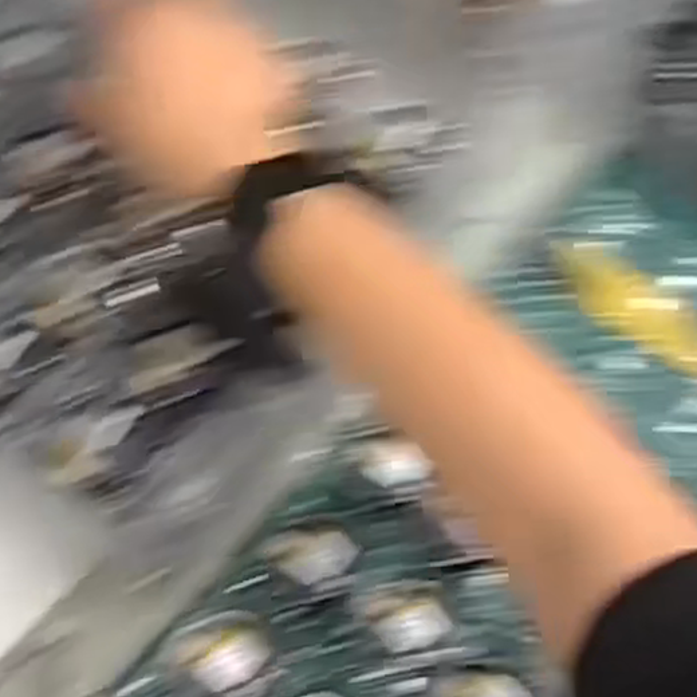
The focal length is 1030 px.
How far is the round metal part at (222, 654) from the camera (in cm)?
49.0
